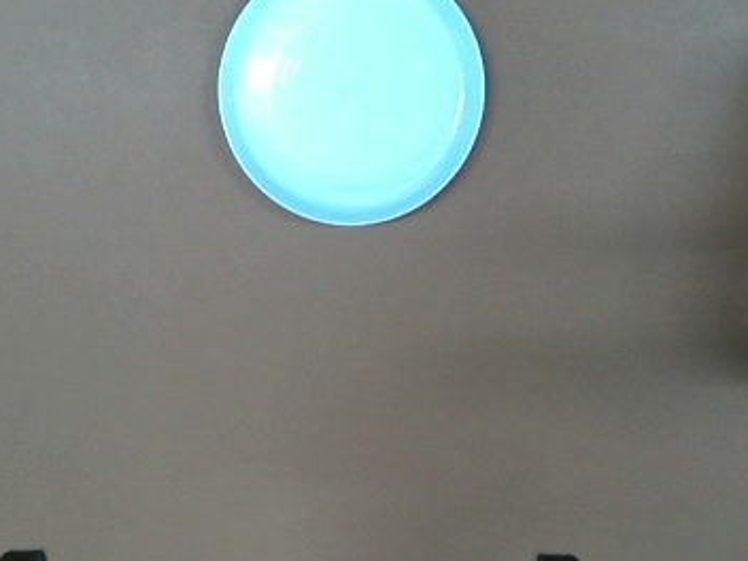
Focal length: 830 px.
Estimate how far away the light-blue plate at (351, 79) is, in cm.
57.8
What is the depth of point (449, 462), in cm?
63.9
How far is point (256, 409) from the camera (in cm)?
63.8
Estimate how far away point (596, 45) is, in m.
0.575
